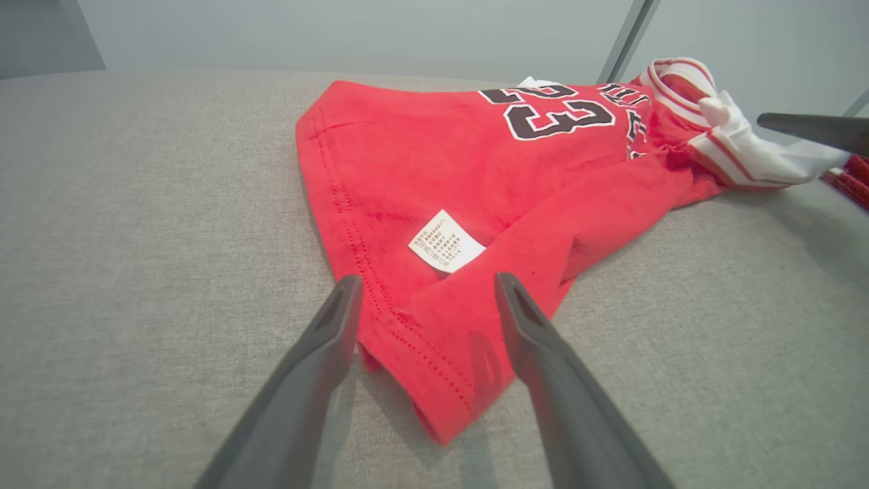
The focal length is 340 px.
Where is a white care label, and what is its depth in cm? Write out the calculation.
Pixel: (445, 240)
Opposite edges: (429, 265), (462, 228)
Size in pixels = sqrt((462 - 429)^2 + (265 - 228)^2) = 50 px
Physical size ≈ 2.5 cm
Distance from the camera = focal length * physical size / size in pixels = 340 * 2.5 / 50 = 17.0 cm
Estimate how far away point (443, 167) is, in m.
0.20
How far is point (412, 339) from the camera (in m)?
0.12
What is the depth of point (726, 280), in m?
0.20
